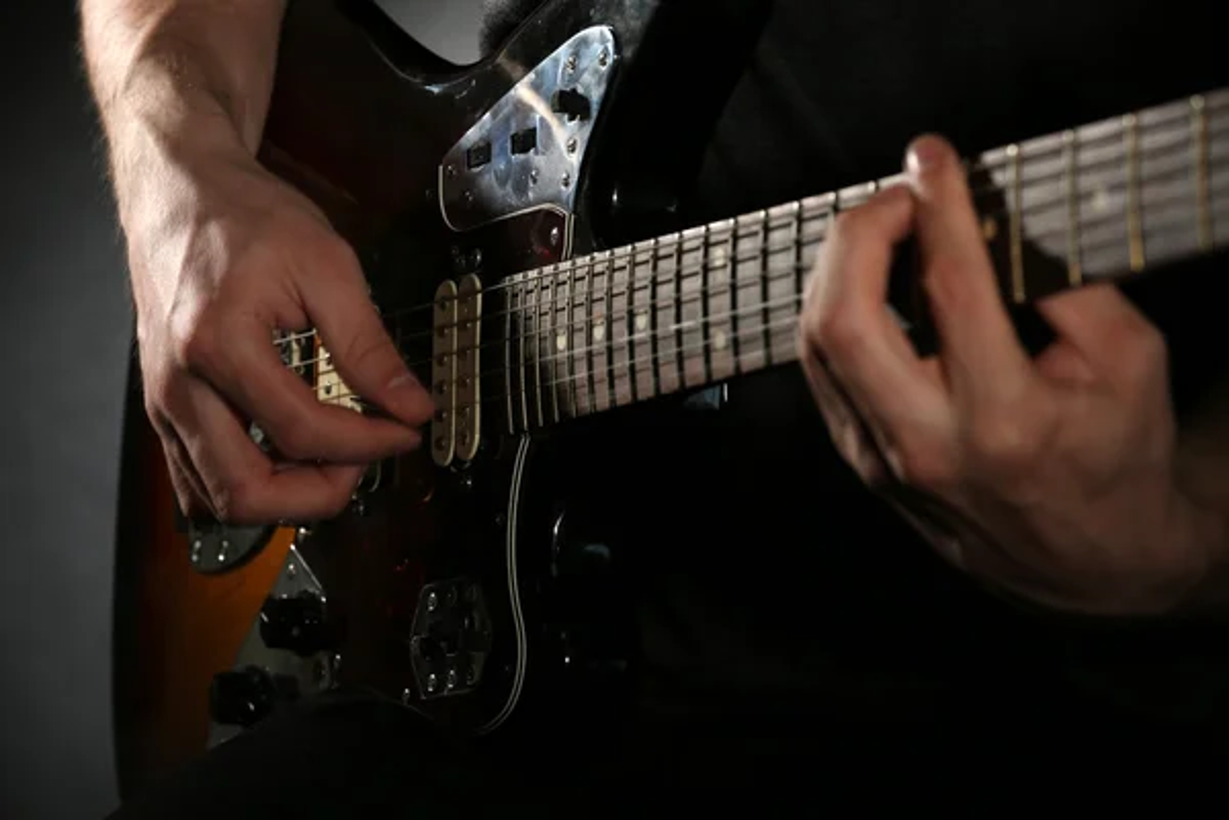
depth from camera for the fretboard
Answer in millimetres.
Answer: 688
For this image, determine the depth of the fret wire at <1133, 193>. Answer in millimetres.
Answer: 593
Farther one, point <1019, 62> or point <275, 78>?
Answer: point <275, 78>
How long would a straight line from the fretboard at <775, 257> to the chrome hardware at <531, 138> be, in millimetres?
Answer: 204
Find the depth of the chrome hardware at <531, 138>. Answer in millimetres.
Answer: 856
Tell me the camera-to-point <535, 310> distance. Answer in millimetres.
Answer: 811
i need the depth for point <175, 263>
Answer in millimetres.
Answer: 851
